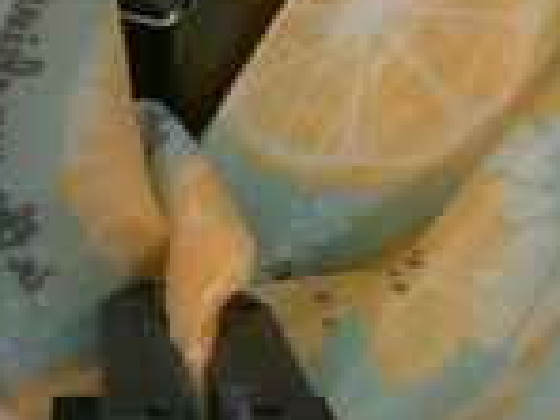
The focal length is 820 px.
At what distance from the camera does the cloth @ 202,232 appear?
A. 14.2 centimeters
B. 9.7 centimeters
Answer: B
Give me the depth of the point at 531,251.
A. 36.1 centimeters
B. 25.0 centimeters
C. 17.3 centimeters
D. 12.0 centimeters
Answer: D
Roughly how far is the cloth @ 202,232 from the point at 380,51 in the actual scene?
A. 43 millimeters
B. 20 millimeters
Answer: A
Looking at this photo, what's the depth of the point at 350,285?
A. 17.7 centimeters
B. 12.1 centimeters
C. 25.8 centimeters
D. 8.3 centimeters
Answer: B
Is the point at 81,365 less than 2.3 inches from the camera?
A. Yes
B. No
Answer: B
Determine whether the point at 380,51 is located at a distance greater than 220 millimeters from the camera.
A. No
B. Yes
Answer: A
